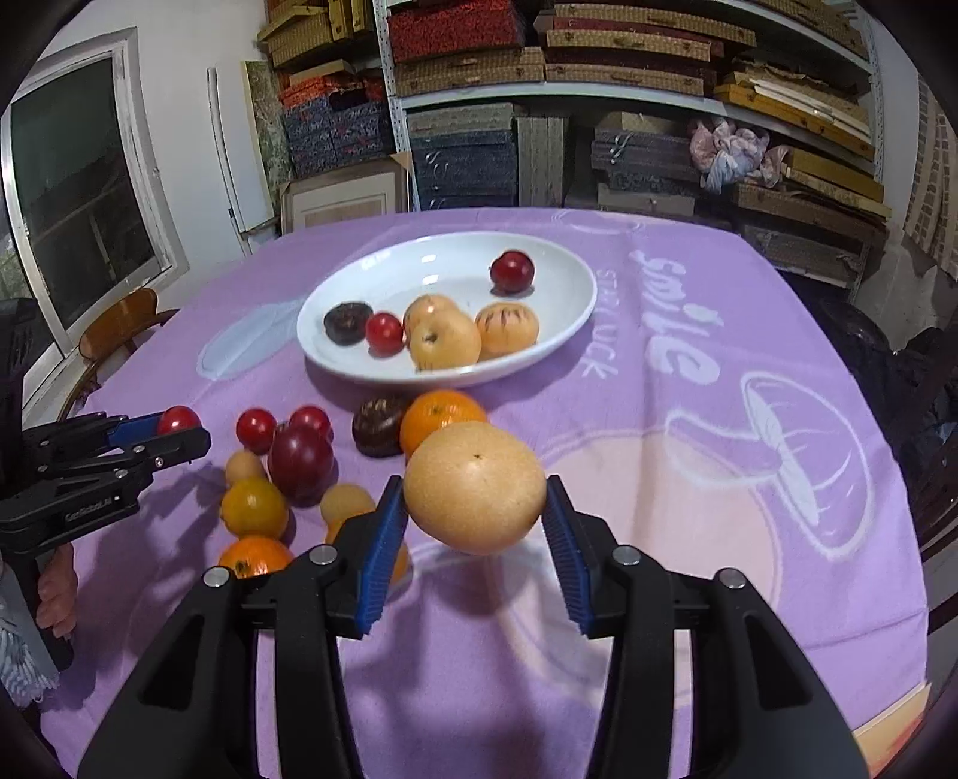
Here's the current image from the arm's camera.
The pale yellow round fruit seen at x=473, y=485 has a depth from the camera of 3.9 inches.
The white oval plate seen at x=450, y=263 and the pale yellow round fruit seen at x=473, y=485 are 13.1 inches apart.
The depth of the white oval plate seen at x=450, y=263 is 15.1 inches.
